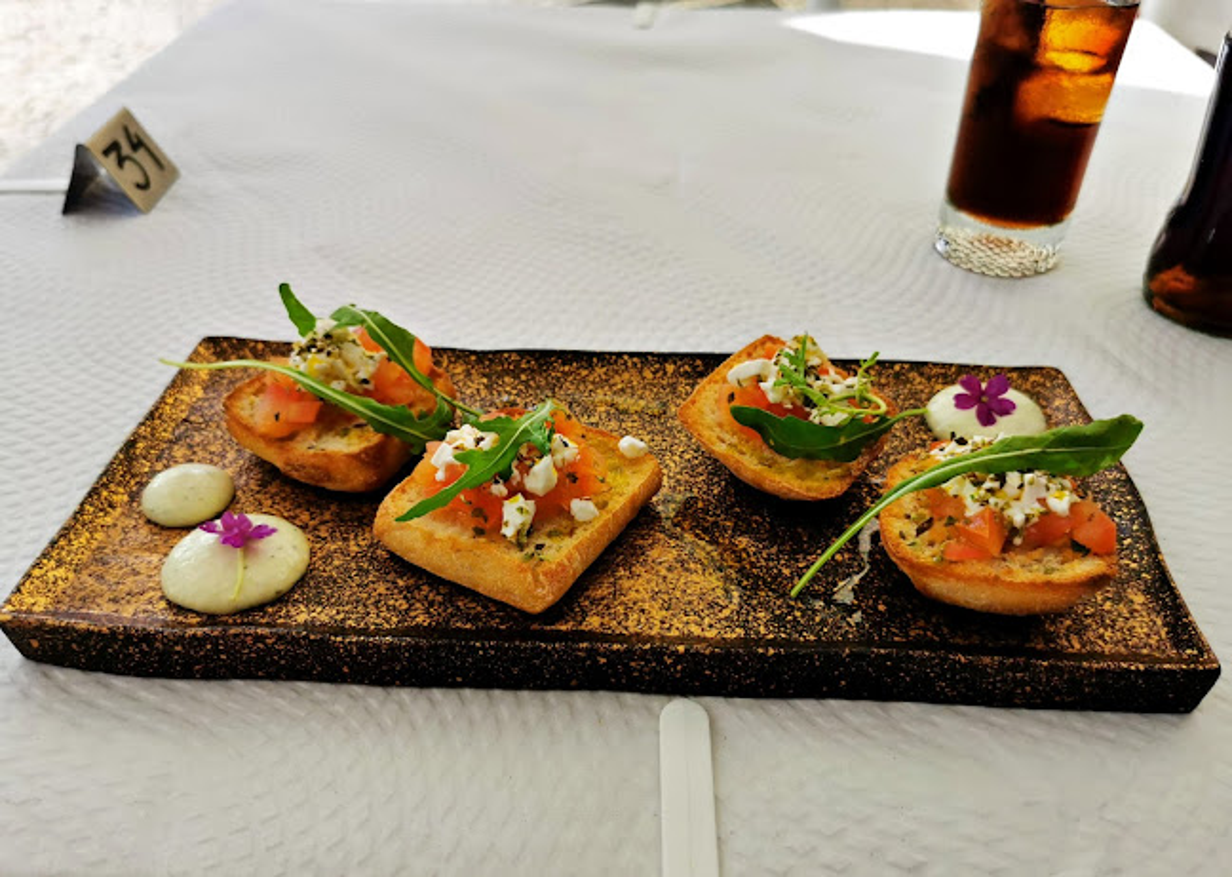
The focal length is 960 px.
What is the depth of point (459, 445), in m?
0.280
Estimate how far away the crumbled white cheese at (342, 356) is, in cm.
31.3
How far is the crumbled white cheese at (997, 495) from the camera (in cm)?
26.4
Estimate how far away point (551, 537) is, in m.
0.268
